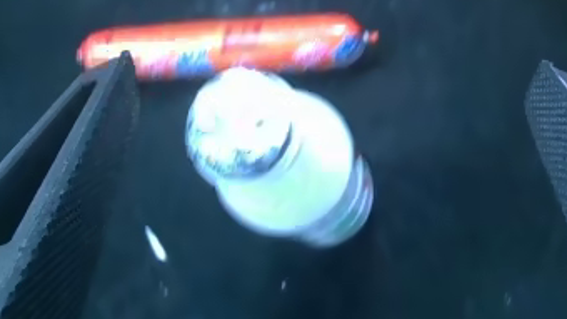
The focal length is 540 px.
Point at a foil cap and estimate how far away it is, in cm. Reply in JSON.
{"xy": [237, 132], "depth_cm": 14.9}
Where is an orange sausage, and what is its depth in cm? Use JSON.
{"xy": [297, 42], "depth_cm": 28.7}
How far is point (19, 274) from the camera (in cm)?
7.2
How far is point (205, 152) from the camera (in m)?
0.15
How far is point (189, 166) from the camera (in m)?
0.31
